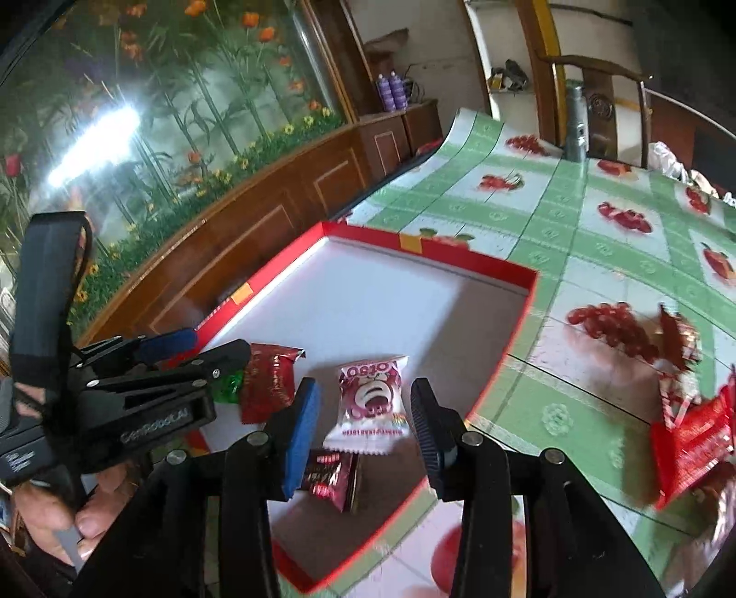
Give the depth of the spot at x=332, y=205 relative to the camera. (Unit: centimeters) Maybe 121.7 centimeters.
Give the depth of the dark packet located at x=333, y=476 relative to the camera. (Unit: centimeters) Maybe 14.0 centimeters.
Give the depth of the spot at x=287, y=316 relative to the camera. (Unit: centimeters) Maybe 27.4 centimeters.
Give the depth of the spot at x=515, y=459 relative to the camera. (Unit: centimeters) Maybe 6.6 centimeters.
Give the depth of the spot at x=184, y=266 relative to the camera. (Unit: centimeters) Maybe 79.8 centimeters.
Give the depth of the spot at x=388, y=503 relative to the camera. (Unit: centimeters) Maybe 13.9 centimeters.
